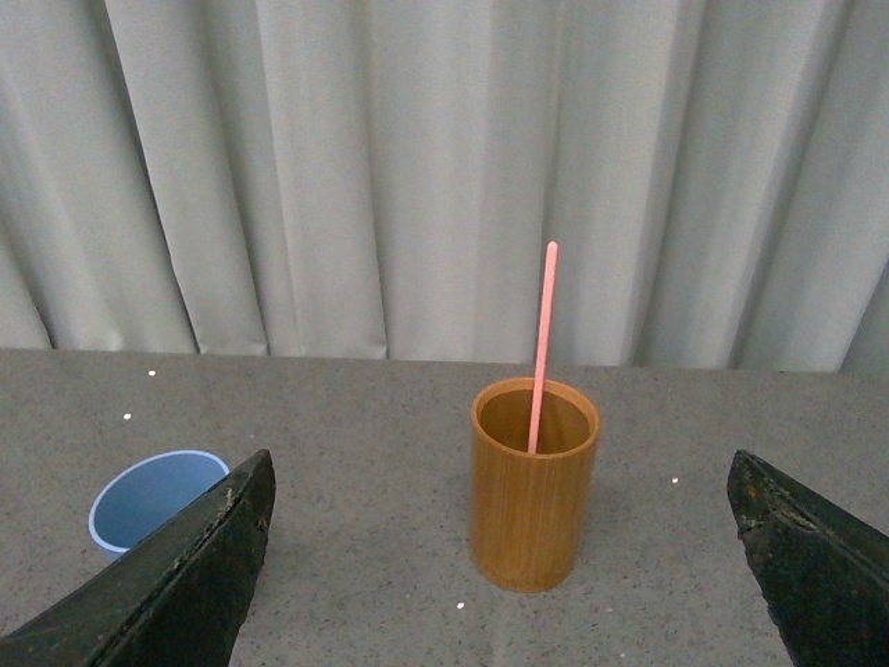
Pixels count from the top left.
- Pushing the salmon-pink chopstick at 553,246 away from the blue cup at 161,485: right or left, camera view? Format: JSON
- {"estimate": "right"}
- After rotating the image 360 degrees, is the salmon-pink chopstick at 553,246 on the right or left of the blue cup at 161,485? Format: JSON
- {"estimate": "right"}
